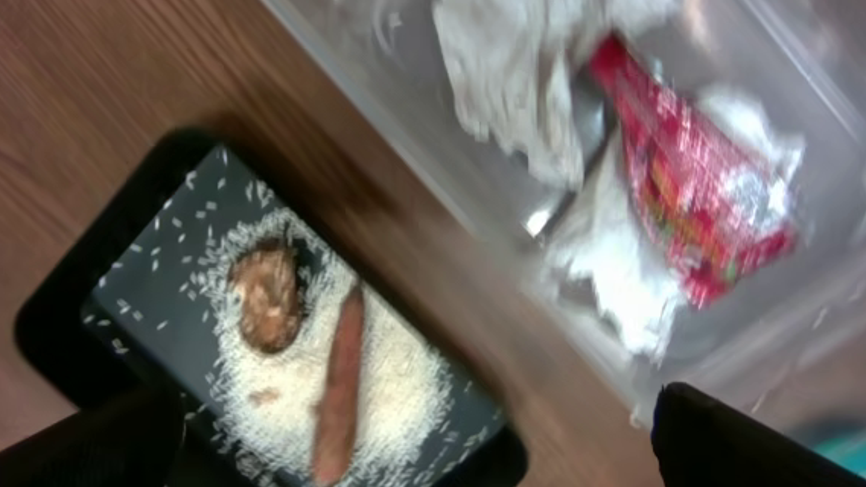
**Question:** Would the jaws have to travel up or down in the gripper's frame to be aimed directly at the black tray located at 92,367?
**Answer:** Down

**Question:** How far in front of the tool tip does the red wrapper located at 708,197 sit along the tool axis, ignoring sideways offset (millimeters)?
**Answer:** 147 mm

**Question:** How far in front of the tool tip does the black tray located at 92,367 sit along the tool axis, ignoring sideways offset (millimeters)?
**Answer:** 176 mm

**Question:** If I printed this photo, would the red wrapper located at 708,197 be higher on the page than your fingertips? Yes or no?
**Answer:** Yes

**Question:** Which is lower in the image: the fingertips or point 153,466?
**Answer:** Point 153,466

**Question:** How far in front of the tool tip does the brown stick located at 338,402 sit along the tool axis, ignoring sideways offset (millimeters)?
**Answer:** 146 mm

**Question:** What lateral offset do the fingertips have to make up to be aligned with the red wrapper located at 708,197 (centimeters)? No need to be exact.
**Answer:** 14 cm right

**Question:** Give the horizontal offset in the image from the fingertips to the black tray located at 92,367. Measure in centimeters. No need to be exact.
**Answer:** 21 cm left

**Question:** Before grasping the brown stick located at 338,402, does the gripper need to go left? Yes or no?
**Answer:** Yes

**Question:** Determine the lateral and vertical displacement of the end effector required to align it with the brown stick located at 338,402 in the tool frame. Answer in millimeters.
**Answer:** 48 mm left, 150 mm down

